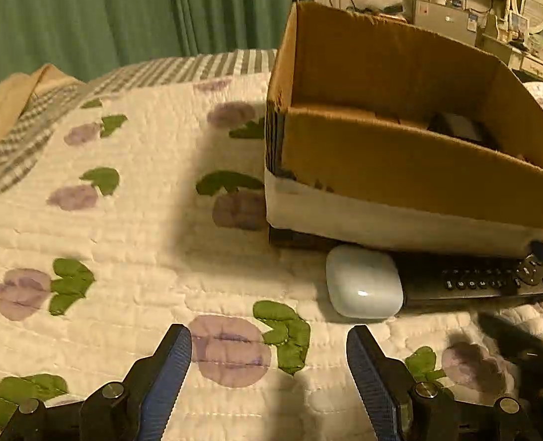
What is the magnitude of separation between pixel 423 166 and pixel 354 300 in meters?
0.08

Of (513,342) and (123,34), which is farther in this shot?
(123,34)

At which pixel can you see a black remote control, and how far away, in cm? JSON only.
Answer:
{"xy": [477, 283], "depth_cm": 16.5}

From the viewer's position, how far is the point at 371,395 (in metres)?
0.08

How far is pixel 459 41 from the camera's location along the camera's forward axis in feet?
0.72

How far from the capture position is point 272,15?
5.690ft

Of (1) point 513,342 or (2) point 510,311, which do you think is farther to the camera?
(2) point 510,311

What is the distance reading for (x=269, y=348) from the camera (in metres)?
0.15

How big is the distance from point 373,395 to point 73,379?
5.36 inches

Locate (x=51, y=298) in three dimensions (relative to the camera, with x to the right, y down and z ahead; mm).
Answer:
(-131, 43, 143)

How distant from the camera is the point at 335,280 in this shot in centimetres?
17.1

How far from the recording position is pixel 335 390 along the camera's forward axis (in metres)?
0.14

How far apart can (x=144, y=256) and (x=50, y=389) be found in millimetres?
101

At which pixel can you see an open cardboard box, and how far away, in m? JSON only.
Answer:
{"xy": [422, 171], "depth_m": 0.128}

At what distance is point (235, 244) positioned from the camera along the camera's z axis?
0.653 ft

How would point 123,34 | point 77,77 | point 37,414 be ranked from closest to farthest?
point 37,414 < point 77,77 < point 123,34

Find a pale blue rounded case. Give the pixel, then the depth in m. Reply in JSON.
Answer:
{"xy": [361, 281], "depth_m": 0.167}

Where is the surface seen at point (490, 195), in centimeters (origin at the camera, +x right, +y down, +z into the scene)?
(11.7, -1.6, 13.3)

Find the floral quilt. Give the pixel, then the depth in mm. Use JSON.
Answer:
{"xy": [119, 251], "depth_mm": 181}

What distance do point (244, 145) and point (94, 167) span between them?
13.8cm

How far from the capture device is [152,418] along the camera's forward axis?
65 millimetres
